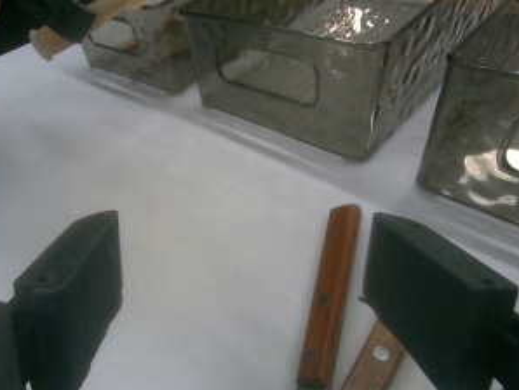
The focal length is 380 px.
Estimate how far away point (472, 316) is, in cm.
6.4
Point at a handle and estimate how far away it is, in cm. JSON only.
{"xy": [317, 361], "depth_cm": 14.7}
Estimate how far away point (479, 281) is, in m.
0.065
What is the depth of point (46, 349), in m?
0.067
